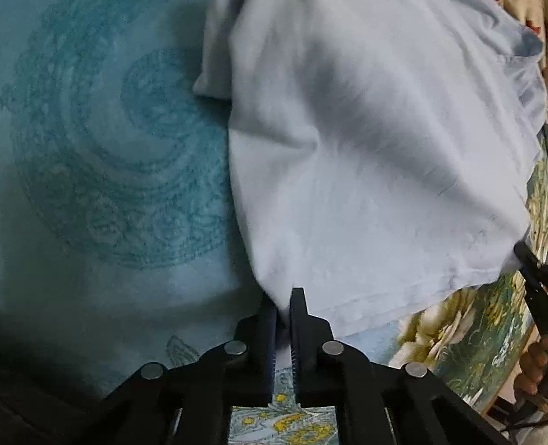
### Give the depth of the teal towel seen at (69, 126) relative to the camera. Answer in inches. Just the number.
3.8

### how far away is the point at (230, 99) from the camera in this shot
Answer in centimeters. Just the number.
12.3

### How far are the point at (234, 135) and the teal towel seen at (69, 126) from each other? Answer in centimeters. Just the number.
8.6

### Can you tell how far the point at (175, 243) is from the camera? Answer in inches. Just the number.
4.9

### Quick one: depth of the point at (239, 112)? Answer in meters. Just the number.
0.121

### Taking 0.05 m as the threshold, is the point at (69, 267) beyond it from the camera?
yes

